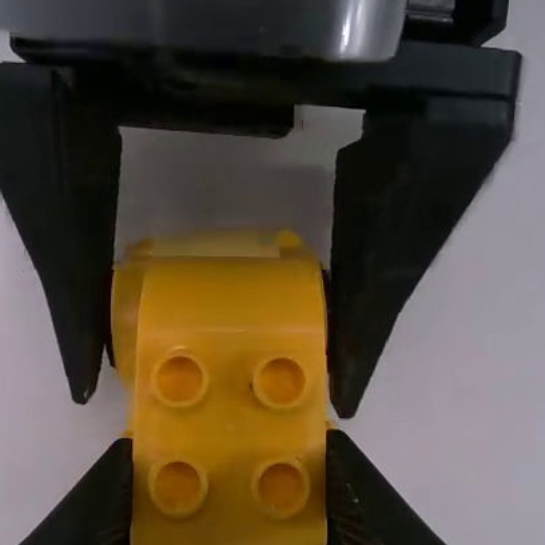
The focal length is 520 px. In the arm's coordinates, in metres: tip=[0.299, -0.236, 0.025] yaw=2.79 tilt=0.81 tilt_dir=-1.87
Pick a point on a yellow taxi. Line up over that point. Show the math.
Yellow taxi: pixel (230, 417)
Spot straight below the gripper: (230, 464)
Offset right in the picture ≈ 0.002 m
Offset up in the picture ≈ 0.007 m
Picture right, in the arm's axes = (cos(yaw), sin(yaw)) = (cos(2.79), sin(2.79)) = (-0.939, 0.344)
Picture up, in the arm's axes = (-sin(yaw), cos(yaw)) = (-0.344, -0.939)
Move = offset right * picture right + offset up * picture up = 0.002 * (-0.939, 0.344) + 0.007 * (-0.344, -0.939) = (-0.004, -0.006) m
New position = tip + move = (0.299, -0.236) + (-0.004, -0.006) = (0.295, -0.242) m
Distance to move = sqrt((-0.004)^2 + (-0.006)^2) = 0.007 m
Lined up before moving (within 0.02 m)? 0.007 < 0.02, so yes
